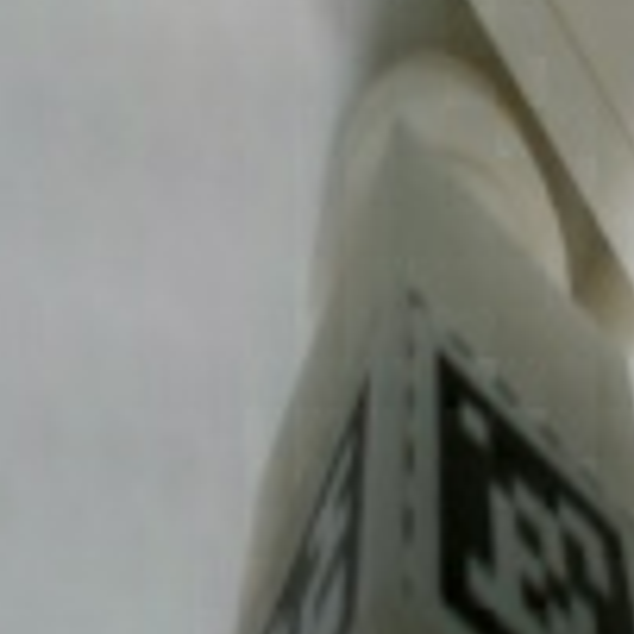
Of the spot at pixel (549, 624) and the spot at pixel (291, 492), the more distant from the viewpoint is the spot at pixel (291, 492).
The spot at pixel (128, 78) has a depth from the camera of 5.8 in.
Relative to the camera, the spot at pixel (461, 254) sits at a depth of 3.7 in.
The direct distance between the spot at pixel (128, 78) and the spot at pixel (549, 624) works out to 3.7 in.
Relative to the camera, the spot at pixel (599, 436) sits at a depth of 3.6 in.
Depth comparison of the spot at pixel (386, 411) and the spot at pixel (216, 53): the farther is the spot at pixel (216, 53).
The straight-line distance between the spot at pixel (599, 436) and the spot at pixel (216, 53) is 2.9 in.
